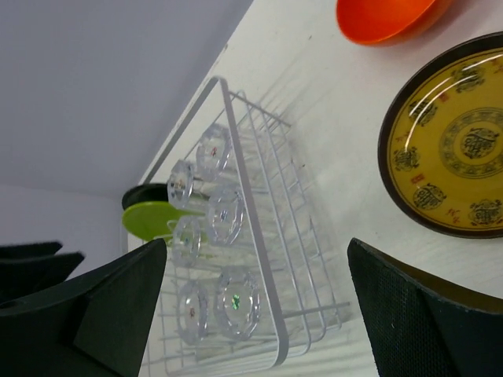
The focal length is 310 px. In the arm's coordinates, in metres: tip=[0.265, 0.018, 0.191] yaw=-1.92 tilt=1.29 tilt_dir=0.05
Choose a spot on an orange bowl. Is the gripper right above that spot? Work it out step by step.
Orange bowl: pixel (367, 21)
Going straight down, the gripper lands at: (429, 241)
Offset right in the image ≈ -0.014 m
Offset up in the image ≈ 0.199 m
Image right, in the arm's axes = (cos(yaw), sin(yaw)) = (cos(-1.92), sin(-1.92)) = (-0.342, -0.940)
Image up, in the arm's axes = (-sin(yaw), cos(yaw)) = (0.940, -0.342)
Move = offset right × image right + offset up × image up = -0.014 × (-0.342, -0.940) + 0.199 × (0.940, -0.342) = (0.192, -0.055) m
Target = tip + move = (0.265, 0.018) + (0.192, -0.055) = (0.457, -0.037) m
Distance to move = √(0.192² + (-0.055)²) = 0.200 m
Lined up (within 0.02 m)? 0.200 ≥ 0.02, so no
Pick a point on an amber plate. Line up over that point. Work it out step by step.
Amber plate: pixel (441, 137)
Going straight down, the gripper lands at: (429, 241)
Offset right in the image ≈ 0.021 m
Offset up in the image ≈ 0.081 m
Image right, in the arm's axes = (cos(yaw), sin(yaw)) = (cos(-1.92), sin(-1.92)) = (-0.342, -0.940)
Image up, in the arm's axes = (-sin(yaw), cos(yaw)) = (0.940, -0.342)
Move = offset right × image right + offset up × image up = 0.021 × (-0.342, -0.940) + 0.081 × (0.940, -0.342) = (0.069, -0.047) m
Target = tip + move = (0.265, 0.018) + (0.069, -0.047) = (0.334, -0.029) m
Distance to move = √(0.069² + (-0.047)²) = 0.083 m
Lined up to begin with (within 0.02 m)? 0.083 ≥ 0.02, so no
